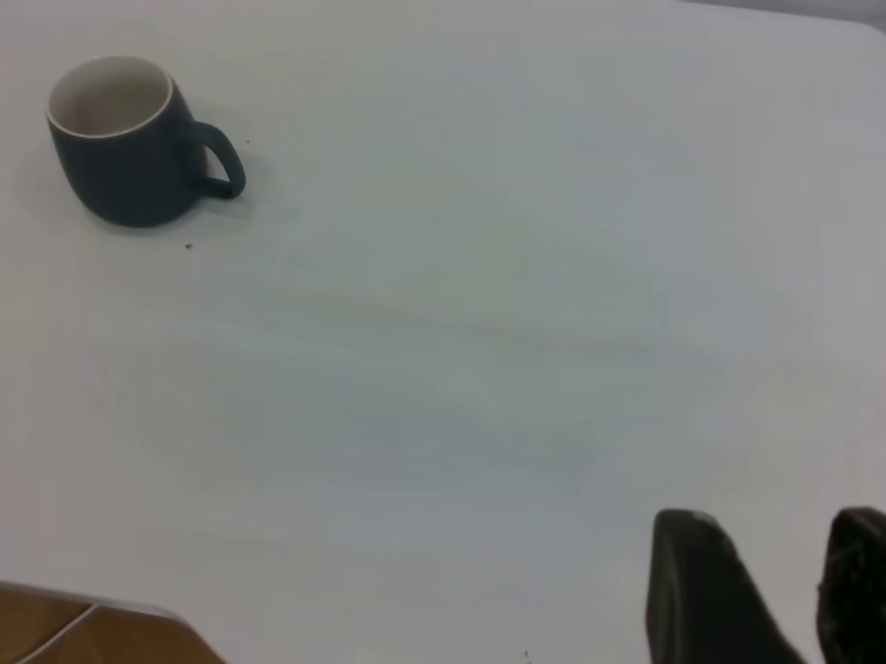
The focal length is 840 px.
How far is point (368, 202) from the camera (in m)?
0.594
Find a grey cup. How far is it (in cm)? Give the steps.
Location: (126, 154)
Opposite edges: (111, 57), (172, 220)
Size in pixels = √((172 − 111)² + (220 − 57)²) = 174 px
Physical size ≈ 10.8 cm
Depth = focal length × physical size / size in pixels = 840 × 10.8 / 174 = 52.1 cm
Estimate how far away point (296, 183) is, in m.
0.603
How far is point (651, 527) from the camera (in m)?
0.472
